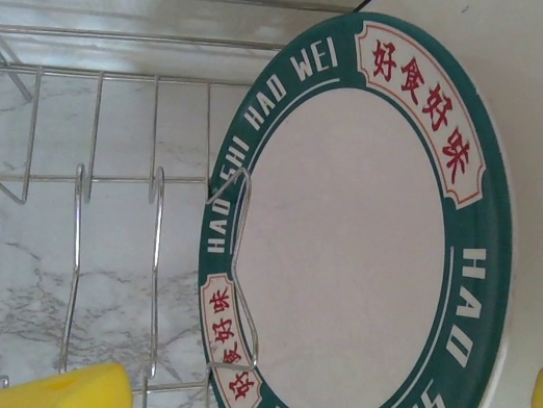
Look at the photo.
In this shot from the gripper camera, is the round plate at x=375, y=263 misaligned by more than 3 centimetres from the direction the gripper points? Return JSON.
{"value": false}
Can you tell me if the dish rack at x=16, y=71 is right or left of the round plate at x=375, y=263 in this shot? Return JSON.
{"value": "left"}
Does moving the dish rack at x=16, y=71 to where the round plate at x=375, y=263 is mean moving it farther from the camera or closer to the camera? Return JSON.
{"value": "closer"}
